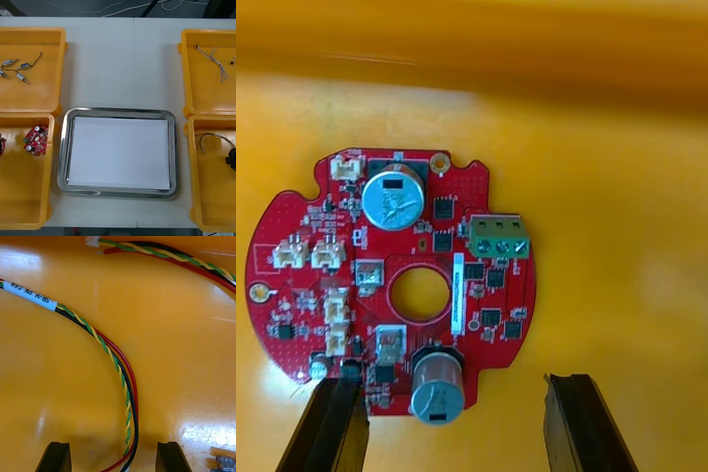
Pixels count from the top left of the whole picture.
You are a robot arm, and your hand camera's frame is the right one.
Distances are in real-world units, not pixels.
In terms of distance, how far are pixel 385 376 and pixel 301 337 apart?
0.031 m

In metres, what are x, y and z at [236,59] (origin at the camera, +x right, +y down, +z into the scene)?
(-0.073, -0.055, 0.119)

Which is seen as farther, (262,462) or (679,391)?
(262,462)

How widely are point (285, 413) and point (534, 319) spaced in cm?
10.4

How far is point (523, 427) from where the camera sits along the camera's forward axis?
15.4 cm

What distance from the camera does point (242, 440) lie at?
165 mm

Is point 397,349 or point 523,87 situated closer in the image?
point 523,87

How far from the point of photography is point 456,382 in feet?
0.432

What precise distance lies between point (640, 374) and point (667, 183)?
0.066m

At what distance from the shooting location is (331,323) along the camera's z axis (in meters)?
0.134

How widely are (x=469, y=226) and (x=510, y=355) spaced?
0.048 metres

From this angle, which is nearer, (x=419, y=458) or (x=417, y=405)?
(x=417, y=405)

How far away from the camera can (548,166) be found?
0.124 meters

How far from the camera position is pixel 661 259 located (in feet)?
0.431

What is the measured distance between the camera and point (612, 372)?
14.5cm

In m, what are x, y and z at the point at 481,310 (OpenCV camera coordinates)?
(0.003, 0.024, 0.138)

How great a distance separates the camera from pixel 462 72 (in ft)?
0.385

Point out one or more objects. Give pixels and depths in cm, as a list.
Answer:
- circuit board [391,280]: 13.3 cm
